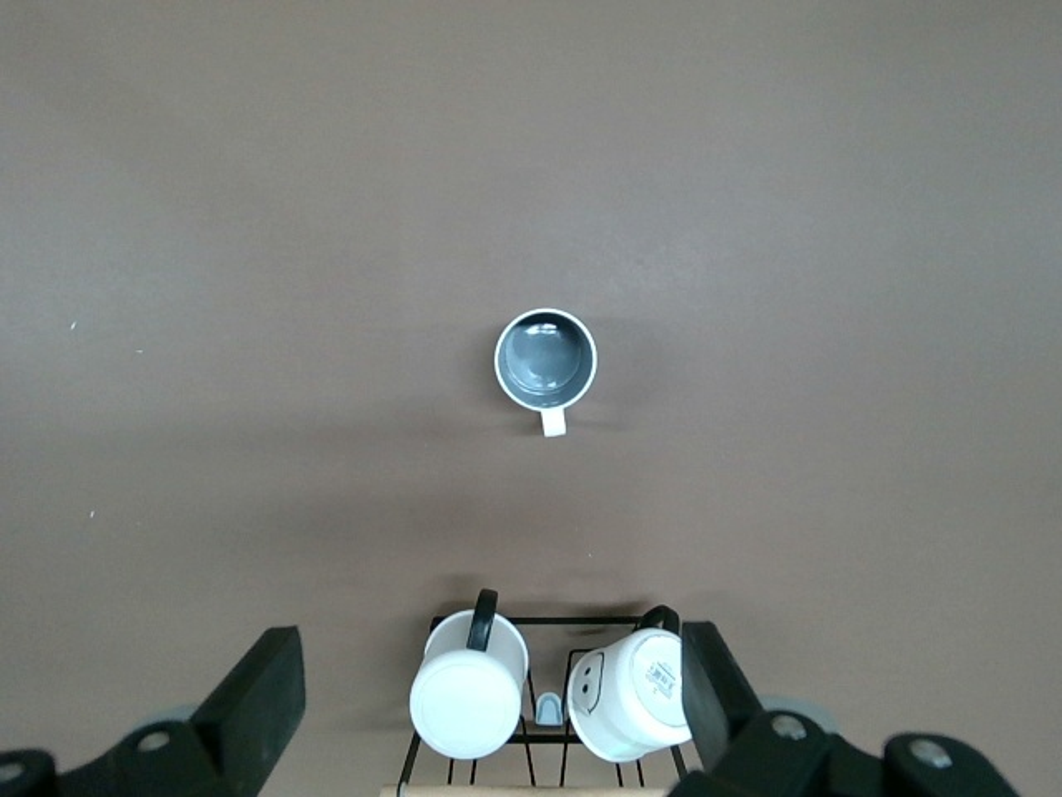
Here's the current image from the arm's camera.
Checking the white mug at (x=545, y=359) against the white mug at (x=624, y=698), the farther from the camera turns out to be the white mug at (x=545, y=359).
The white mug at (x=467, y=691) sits 0.490 m from the camera.
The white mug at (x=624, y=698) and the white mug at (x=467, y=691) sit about 0.120 m from each other.
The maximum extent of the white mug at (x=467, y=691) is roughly 0.115 m.
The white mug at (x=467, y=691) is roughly 0.081 m across.
